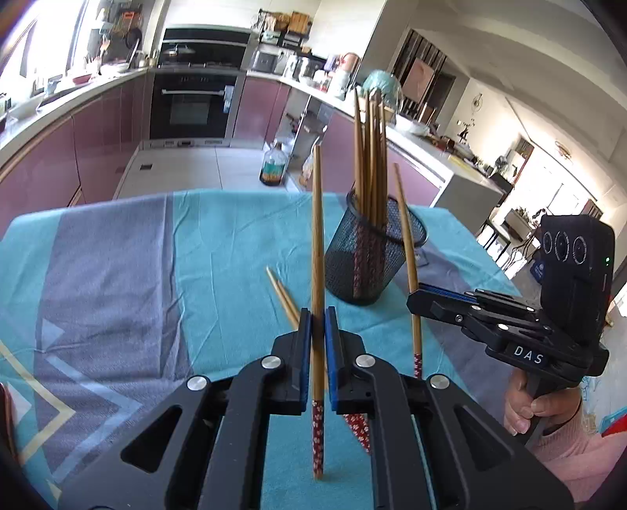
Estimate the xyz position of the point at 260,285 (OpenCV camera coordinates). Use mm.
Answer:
(-54, 30, 232)

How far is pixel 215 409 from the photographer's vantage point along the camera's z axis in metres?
0.06

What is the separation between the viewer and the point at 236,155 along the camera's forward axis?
2.00 m

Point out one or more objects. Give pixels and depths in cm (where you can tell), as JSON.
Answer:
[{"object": "black mesh holder", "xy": [372, 255]}, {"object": "single chopstick", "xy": [318, 251], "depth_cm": 14.1}, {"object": "table", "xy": [118, 255], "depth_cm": 18.5}]

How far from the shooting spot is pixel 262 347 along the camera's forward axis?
0.19 metres

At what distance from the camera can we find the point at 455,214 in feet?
2.74

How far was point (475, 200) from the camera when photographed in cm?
83.5

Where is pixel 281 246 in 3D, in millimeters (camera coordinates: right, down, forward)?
(-40, -9, 280)

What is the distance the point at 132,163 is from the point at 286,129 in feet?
4.41

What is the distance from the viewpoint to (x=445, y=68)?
2.67 m

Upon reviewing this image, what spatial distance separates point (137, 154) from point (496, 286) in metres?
2.46

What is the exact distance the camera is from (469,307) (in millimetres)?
137

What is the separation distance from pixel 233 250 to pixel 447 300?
0.21m

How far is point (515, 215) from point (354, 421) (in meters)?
4.92

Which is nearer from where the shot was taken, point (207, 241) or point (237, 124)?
point (207, 241)

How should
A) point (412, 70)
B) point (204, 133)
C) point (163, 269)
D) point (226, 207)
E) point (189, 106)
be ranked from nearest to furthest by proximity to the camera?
point (163, 269)
point (226, 207)
point (189, 106)
point (204, 133)
point (412, 70)

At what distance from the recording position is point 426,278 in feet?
1.08

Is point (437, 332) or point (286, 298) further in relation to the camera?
point (437, 332)
